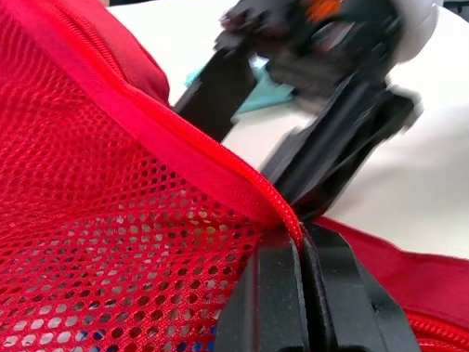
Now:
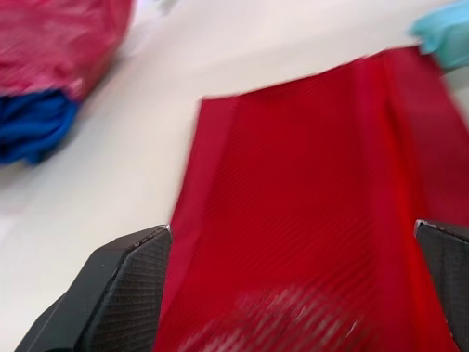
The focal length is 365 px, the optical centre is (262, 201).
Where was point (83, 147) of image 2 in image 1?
out of view
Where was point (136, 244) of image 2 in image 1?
on the gripper
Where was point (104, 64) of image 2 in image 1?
out of view
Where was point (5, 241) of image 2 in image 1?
out of view
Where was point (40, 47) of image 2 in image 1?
out of view
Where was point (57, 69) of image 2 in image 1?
out of view
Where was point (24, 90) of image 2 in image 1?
out of view
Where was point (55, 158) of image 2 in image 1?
out of view
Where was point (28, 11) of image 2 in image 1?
out of view
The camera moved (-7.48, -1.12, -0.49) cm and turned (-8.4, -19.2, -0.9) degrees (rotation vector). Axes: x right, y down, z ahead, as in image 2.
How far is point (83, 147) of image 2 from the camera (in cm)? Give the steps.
Match in image 1: out of view, so can't triangulate
Depth by eye: about 33.4 cm
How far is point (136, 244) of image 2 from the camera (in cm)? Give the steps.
Match in image 1: it moves with the camera, so can't triangulate
Depth by eye: about 7.9 cm
